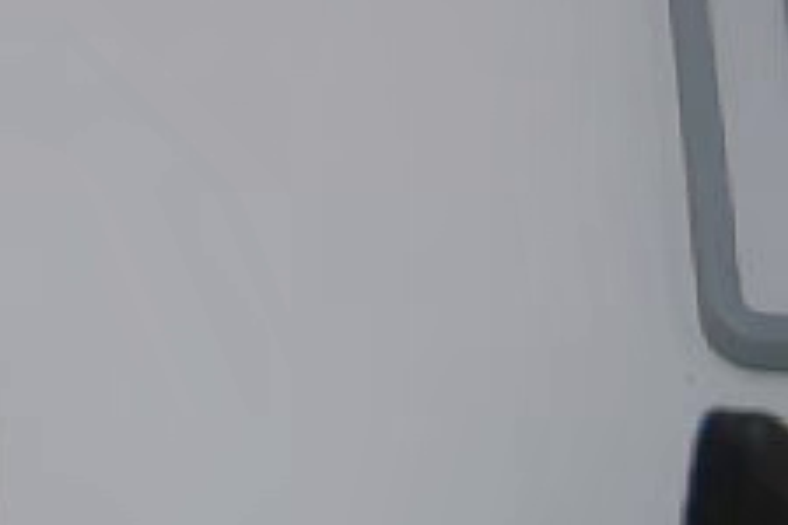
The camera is 331 mm above the table.
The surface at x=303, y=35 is 0 mm above the table.
